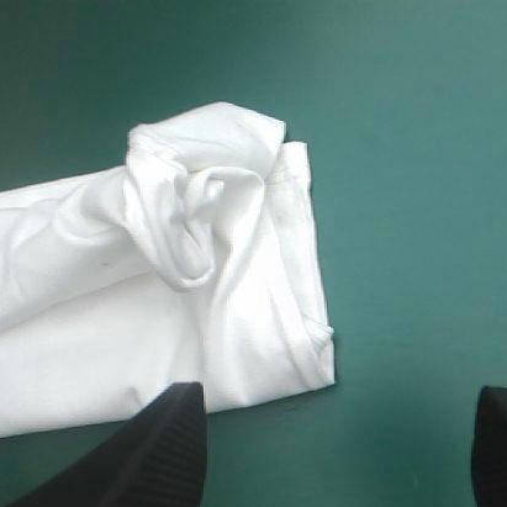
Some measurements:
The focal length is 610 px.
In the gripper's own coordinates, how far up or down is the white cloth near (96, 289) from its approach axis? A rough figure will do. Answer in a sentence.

For the arm to point straight at the white cloth near (96, 289), its up/down shift in the gripper frame is 6 centimeters down.

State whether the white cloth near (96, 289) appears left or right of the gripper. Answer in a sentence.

To line up with the white cloth near (96, 289), the gripper must shift left.

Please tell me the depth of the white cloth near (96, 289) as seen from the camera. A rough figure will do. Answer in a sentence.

The z-distance from the camera to the white cloth near (96, 289) is 34 centimeters.

